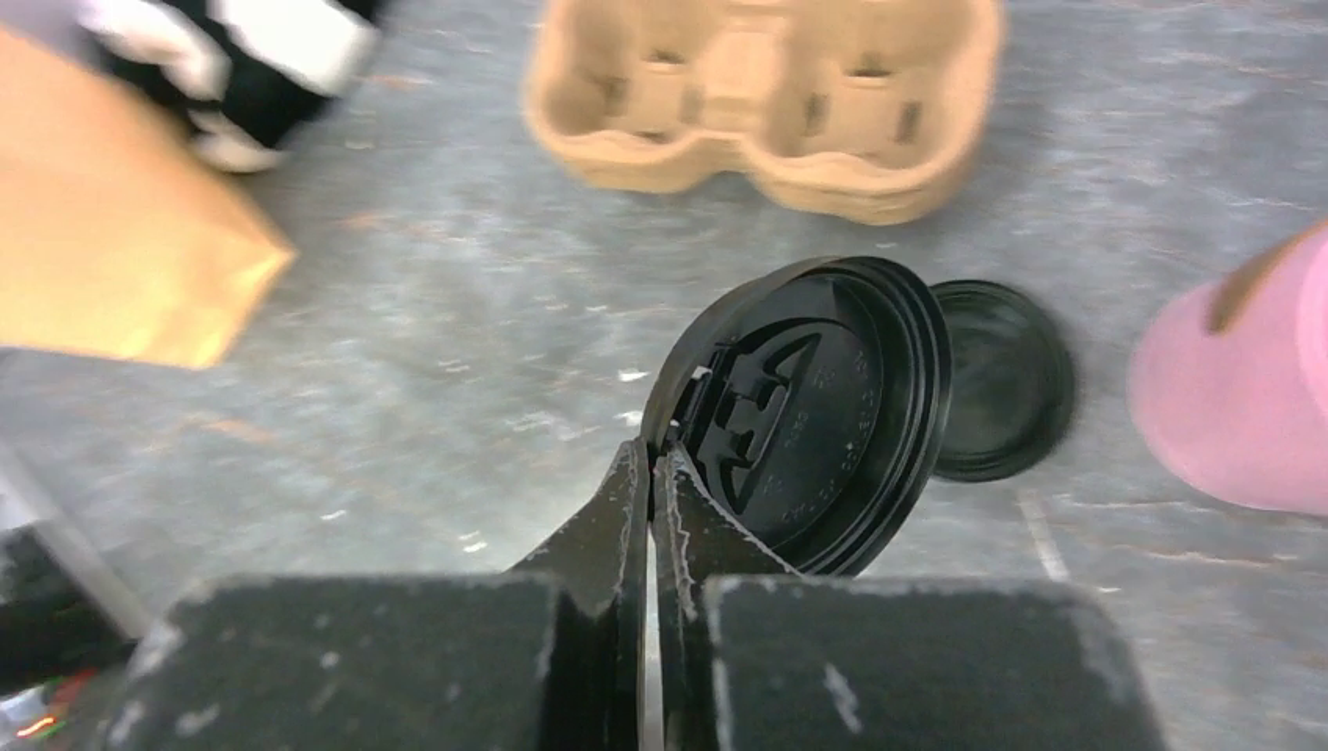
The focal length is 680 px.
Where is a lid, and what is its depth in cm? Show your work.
Position in the image: (1012, 407)
Edge pixels: (1002, 286), (1006, 477)
Apparent size = √((1006 − 1002)² + (477 − 286)²) = 191 px
Physical size ≈ 8.7 cm
Distance = focal length × physical size / apparent size = 680 × 8.7 / 191 = 31.0 cm
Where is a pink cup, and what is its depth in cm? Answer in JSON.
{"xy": [1228, 368], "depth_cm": 22.8}
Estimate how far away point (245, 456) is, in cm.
47.7
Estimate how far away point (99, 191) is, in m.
0.386
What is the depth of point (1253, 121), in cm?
30.7
